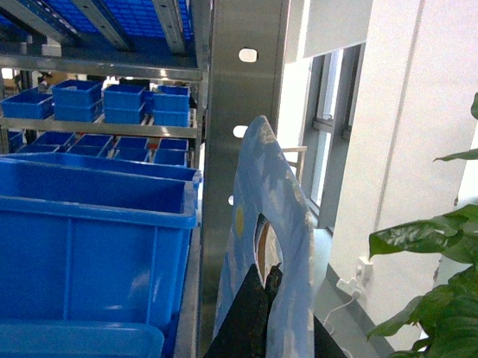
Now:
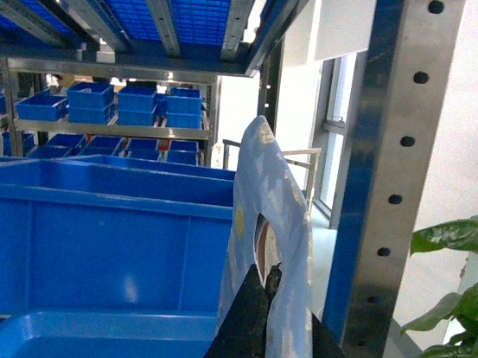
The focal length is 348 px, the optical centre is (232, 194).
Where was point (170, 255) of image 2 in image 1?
[39, 254]
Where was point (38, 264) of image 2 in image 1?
out of view
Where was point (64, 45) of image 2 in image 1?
[6, 38]
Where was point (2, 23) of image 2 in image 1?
out of view
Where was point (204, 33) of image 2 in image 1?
[143, 24]
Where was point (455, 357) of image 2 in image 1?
out of view
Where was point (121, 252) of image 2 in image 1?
out of view
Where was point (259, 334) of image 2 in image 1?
on the gripper
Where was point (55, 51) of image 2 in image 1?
out of view
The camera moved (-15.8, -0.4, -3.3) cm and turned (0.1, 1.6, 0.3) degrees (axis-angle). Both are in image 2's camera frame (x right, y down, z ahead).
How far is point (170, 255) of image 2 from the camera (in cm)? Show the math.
Same point in image 1: (39, 254)
Lens distortion: small
Corrected for the turn = (39, 254) rotated by (-0.1, -1.6, -0.3) degrees = (26, 257)
Parallax in x = 26 - 170 = -144 px
Pixels from centre = 26 - 232 = -206 px
Depth = (focal length × move right - pixels from centre × move ahead) / parallax = (348 × (-15.8) - (-206) × (-3.3)) / (-144) = (-5498.4 - 679.8) / (-144) = -6178.2 / (-144) = 42.9 cm
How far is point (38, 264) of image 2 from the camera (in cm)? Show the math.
Same point in image 1: out of view, so can't triangulate
Estimated depth ≈ 41.0 cm
